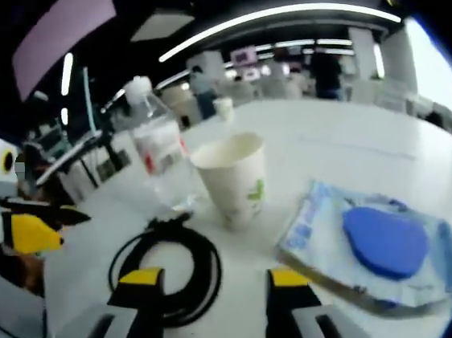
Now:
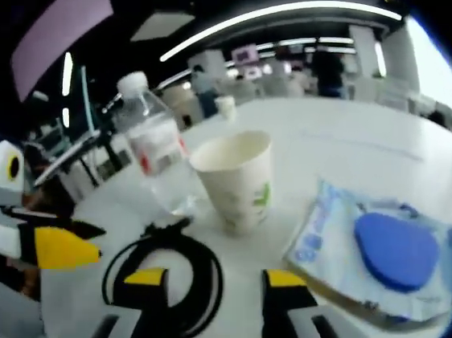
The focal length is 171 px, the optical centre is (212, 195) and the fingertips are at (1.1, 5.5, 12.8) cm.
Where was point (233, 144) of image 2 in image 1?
[230, 144]
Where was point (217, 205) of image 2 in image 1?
[216, 202]
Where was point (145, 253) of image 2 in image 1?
[148, 245]
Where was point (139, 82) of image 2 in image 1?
[144, 87]
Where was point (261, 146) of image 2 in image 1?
[255, 147]
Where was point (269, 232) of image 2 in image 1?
[263, 224]
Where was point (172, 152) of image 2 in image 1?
[174, 152]
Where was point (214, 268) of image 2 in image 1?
[213, 258]
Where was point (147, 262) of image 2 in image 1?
[150, 254]
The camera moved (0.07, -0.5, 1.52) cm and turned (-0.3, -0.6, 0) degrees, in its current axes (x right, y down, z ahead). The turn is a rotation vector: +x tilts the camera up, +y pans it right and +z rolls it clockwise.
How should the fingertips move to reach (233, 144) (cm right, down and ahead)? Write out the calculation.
Match in image 1: (230, 144)
Lens distortion: small
Without the rotation = (230, 144) rotated by (0.3, 0.6, 0) degrees = (232, 143)
Disparity in x = 232 − 233 = -1 px, too small to triangulate
Depth by eye ≈ 15.9 cm
Right of the camera ≈ 2.1 cm
Down from the camera ≈ -4.8 cm
From the fingertips = (right, down, depth) − fingertips = (2.1, -4.8, 15.9) − (1.1, 5.5, 12.8) = (1.0, -10.3, 3.1) cm
Between the fingers? no
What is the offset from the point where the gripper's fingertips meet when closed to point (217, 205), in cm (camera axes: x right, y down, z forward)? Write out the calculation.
Match in image 1: (216, 202)
Lens distortion: small
Without the rotation = (216, 202) rotated by (0.3, 0.6, 0) degrees = (218, 201)
Disparity in y = 201 − 205 = -4 px, too small to triangulate
Depth by eye ≈ 13.9 cm
Right of the camera = (x − centre x) × depth ÷ focal length = (217 − 212) × 13.9 ÷ 171 = 0.4 cm
Down from the camera = (y − centre y) × depth ÷ focal length = (205 − 195) × 13.9 ÷ 171 = 0.8 cm
From the fingertips = (right, down, depth) − fingertips = (0.4, 0.8, 13.9) − (1.1, 5.5, 12.8) = (-0.7, -4.7, 1.1) cm
Between the fingers? no
